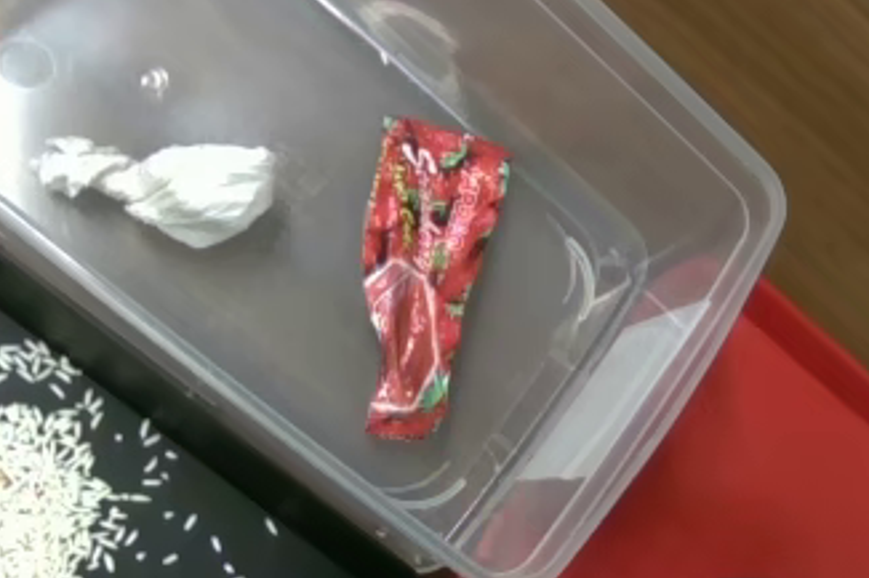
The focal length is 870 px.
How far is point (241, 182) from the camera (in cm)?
30.6
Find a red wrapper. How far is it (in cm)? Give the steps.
Position in the image: (443, 171)
Opposite edges: (364, 270), (468, 294)
Size in pixels = √((468 - 364)² + (294 - 270)²) = 107 px
Actual size ≈ 4.2 cm
Depth = focal length × actual size / size in pixels = 870 × 4.2 / 107 = 34.1 cm
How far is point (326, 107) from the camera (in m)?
0.36
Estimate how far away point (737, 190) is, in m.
0.32
